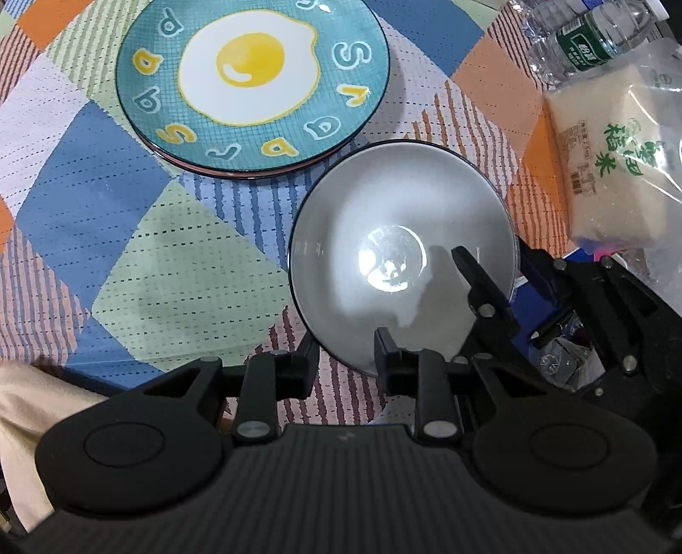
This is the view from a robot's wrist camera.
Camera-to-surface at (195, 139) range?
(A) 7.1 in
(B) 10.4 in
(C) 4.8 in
A
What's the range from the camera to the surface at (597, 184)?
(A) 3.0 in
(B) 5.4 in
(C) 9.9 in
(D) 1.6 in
C
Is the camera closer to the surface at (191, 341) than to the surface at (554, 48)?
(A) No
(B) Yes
B
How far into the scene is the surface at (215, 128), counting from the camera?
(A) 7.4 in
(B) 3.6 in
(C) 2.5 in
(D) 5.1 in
A
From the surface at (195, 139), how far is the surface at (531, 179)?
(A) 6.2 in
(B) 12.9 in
B
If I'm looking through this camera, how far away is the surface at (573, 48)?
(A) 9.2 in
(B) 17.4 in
A
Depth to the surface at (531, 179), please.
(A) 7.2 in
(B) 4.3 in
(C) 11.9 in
C
